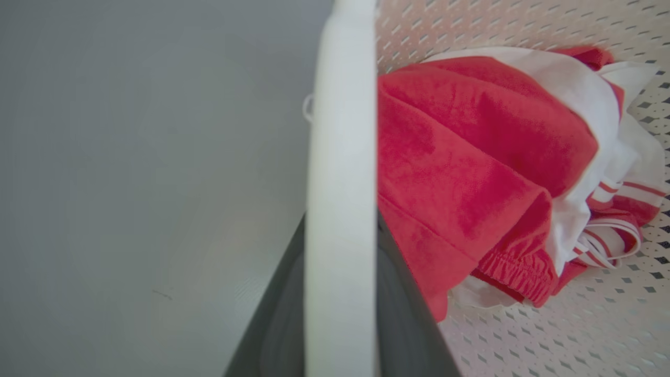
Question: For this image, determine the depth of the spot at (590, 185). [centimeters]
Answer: 12.9 centimeters

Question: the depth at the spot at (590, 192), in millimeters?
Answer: 136 millimeters

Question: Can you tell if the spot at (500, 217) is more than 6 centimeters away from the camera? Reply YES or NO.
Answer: YES

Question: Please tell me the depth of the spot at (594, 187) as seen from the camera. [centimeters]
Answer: 13.4 centimeters

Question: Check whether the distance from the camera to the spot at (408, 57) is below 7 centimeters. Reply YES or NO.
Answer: NO

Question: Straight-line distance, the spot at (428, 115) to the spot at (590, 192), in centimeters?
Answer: 10.9 centimeters

